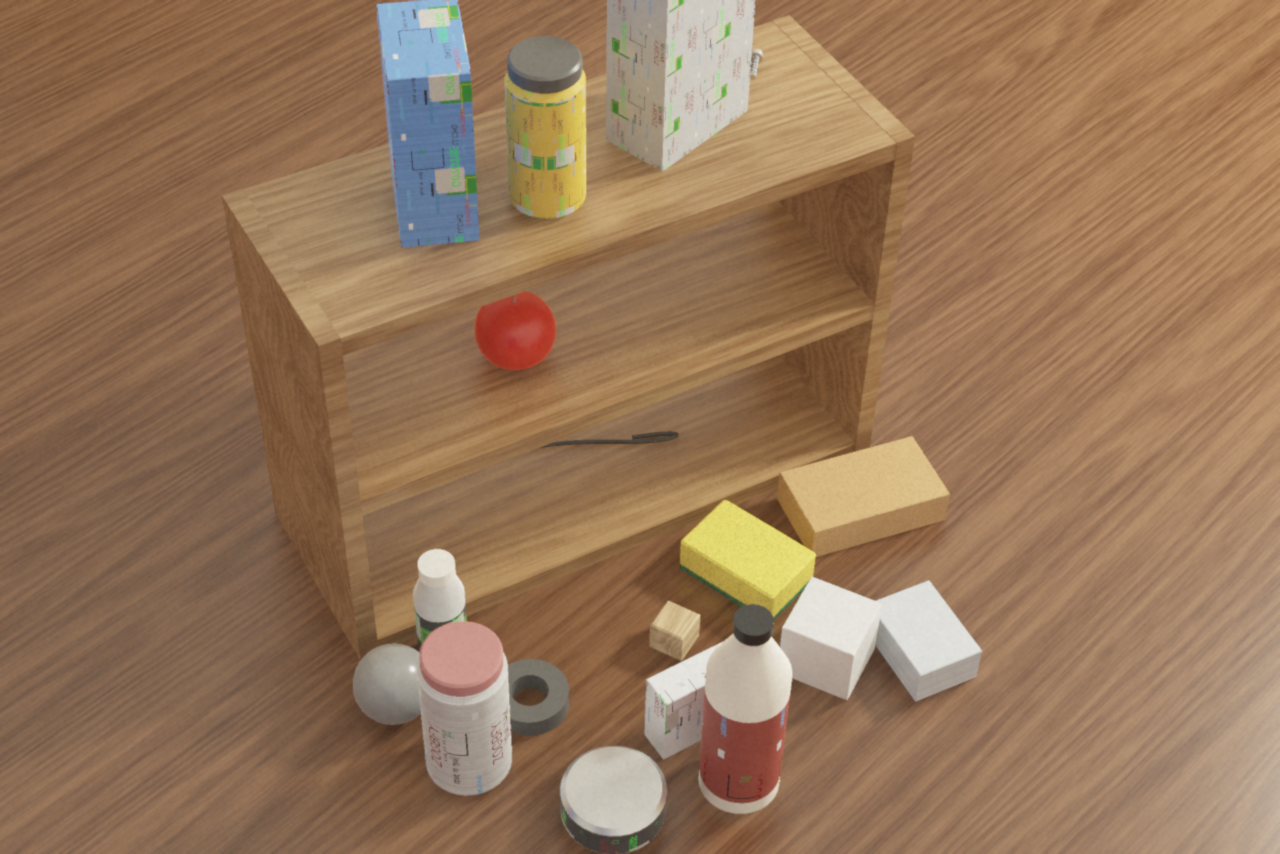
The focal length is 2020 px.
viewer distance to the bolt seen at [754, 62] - 5.6 ft
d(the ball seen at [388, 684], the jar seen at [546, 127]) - 1.6 ft
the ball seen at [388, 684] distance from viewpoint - 5.4 ft
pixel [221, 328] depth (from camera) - 6.6 ft
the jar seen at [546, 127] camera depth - 4.9 ft
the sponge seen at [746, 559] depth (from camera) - 5.8 ft
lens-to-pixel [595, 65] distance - 7.6 ft
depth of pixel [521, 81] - 4.8 ft
